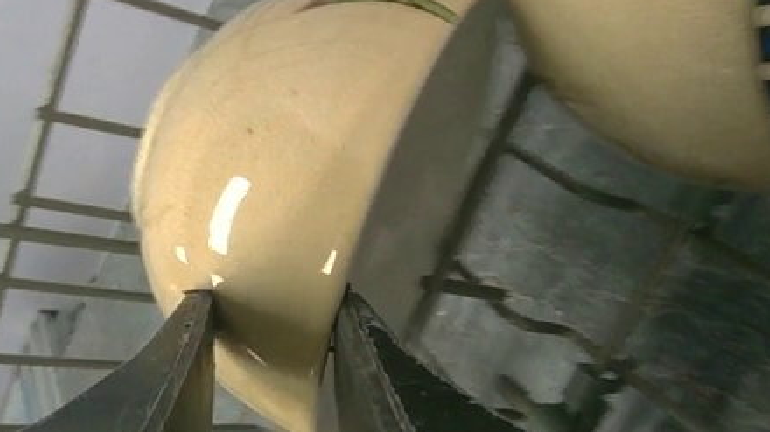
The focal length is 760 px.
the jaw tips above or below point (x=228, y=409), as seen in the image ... above
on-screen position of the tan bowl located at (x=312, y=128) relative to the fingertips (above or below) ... above
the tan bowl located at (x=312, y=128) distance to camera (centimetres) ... 13.8
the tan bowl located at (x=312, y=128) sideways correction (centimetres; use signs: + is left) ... -0.7
